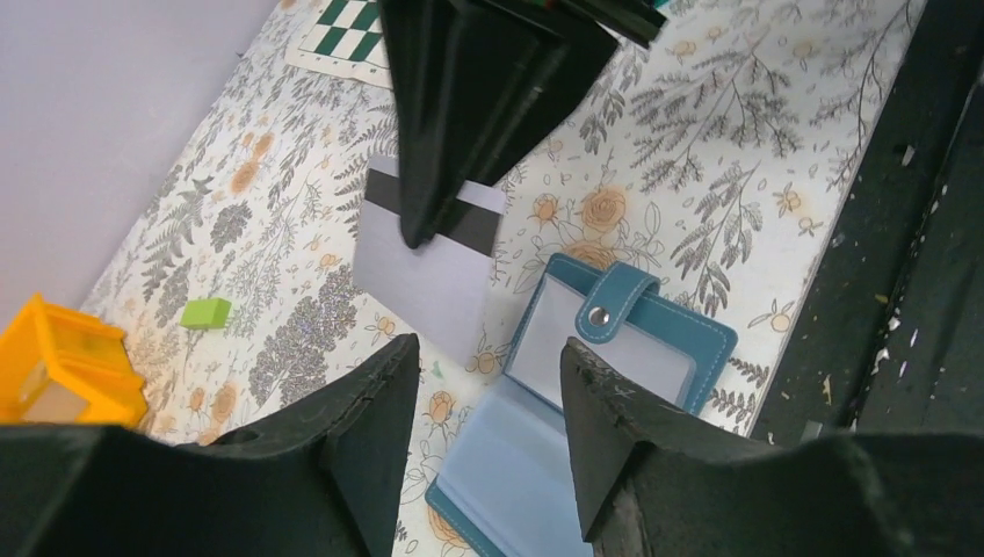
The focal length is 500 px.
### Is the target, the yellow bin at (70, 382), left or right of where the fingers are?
Left

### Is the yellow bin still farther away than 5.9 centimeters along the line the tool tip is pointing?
Yep

